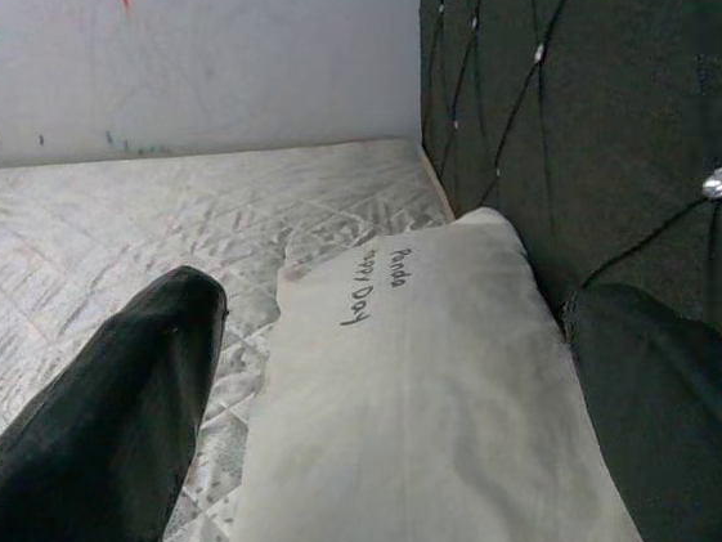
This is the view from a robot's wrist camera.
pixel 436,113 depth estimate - 44 in
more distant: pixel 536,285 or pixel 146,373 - pixel 536,285
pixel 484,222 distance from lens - 26 in
